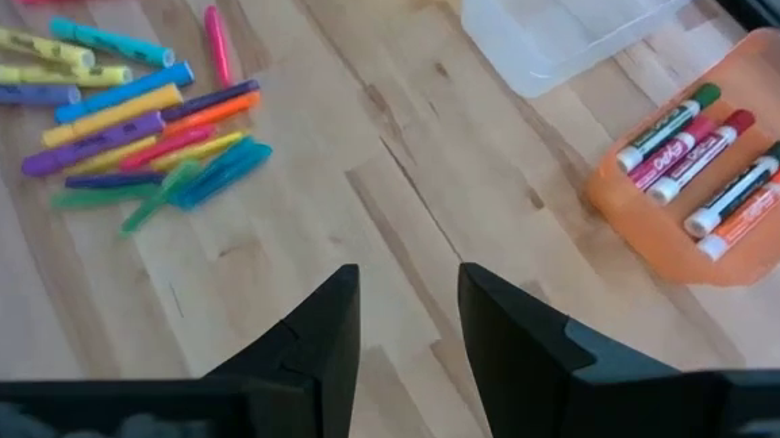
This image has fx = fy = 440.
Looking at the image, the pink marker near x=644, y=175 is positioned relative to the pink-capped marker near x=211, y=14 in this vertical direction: down.
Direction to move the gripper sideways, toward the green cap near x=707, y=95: right.
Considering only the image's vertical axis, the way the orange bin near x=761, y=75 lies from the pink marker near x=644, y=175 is up.
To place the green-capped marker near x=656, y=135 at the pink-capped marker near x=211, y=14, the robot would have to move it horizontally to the left in the image.
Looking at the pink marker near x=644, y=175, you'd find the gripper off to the left in this shot.
